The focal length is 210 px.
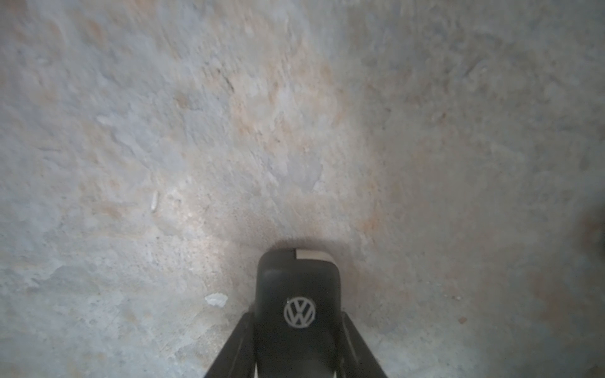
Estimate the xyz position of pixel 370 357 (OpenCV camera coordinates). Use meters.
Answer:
(0.024, 0.047, 0.067)

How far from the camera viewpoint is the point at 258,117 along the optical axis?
8.6cm

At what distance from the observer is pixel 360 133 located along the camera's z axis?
0.293ft

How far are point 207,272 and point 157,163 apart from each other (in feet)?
0.159

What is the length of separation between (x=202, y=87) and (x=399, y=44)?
0.079m

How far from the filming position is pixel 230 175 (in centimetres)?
8.9

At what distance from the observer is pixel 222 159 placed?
8.8 centimetres

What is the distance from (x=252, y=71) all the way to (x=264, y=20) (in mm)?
17

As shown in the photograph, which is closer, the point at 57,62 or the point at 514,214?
the point at 57,62

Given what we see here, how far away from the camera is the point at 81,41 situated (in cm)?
7.8

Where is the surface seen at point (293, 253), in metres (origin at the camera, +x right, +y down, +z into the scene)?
(0.000, 0.021, 0.086)

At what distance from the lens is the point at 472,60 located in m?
0.087

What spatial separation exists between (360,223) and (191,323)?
0.295 feet

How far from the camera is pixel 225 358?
0.067m

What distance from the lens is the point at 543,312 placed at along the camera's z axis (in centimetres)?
11.0

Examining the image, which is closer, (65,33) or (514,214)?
(65,33)

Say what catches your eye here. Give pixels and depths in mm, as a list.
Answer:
- Volkswagen car key [298,288]: 79 mm
- floor [229,131]: 86 mm
